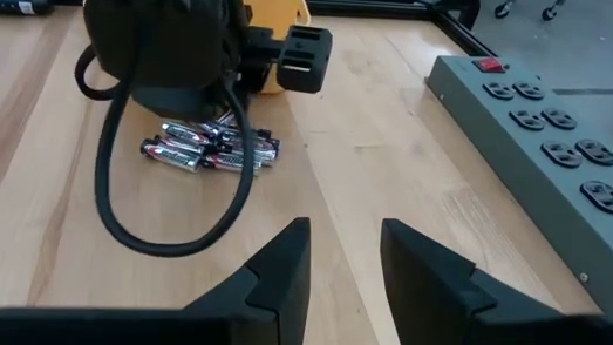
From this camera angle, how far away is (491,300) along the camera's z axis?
0.061m

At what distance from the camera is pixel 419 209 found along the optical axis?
0.313 m

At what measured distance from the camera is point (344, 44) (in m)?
0.519

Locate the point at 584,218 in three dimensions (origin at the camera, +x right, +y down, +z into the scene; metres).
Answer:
(0.205, 0.034, 0.276)

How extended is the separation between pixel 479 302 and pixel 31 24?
548 millimetres

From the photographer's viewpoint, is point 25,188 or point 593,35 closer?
point 25,188

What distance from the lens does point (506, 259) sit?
28.8cm

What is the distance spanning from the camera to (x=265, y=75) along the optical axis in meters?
0.296

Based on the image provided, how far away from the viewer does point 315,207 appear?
0.299 meters

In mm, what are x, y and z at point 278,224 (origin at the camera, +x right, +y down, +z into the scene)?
(-21, 38, 282)

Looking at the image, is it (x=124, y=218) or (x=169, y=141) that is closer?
(x=124, y=218)

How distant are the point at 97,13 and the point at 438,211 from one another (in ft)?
0.888

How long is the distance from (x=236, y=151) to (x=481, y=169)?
0.231m

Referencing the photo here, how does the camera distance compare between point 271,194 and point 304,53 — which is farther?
point 271,194

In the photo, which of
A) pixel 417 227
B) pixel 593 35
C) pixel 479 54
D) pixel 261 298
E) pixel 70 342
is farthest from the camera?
pixel 593 35

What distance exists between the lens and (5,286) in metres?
0.221

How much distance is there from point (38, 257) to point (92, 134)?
0.121 metres

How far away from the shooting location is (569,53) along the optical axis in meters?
2.821

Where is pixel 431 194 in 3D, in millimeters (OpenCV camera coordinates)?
(109, 19, 329)

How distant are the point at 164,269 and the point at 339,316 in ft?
0.374

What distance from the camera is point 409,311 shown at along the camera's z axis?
3.26 inches

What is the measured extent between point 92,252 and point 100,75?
21.7 centimetres

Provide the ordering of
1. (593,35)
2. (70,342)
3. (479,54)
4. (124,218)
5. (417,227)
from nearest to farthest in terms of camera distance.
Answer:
(70,342) < (124,218) < (417,227) < (479,54) < (593,35)
